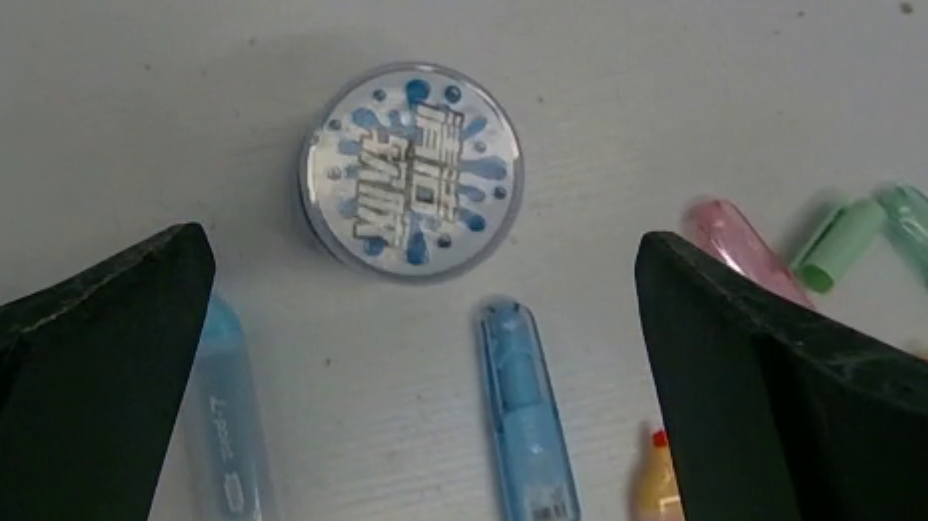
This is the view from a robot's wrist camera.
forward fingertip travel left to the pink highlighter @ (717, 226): 9.3 cm
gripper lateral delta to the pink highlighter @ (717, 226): right: 11.0 cm
